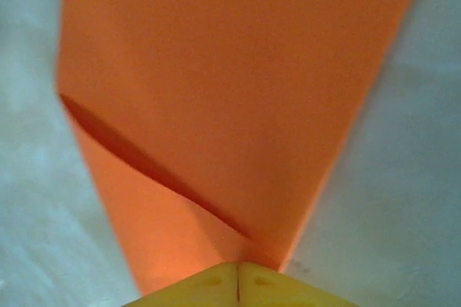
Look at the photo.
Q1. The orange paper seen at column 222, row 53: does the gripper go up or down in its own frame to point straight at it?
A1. up

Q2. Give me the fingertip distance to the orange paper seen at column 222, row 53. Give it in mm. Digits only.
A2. 59

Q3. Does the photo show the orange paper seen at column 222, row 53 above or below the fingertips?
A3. above

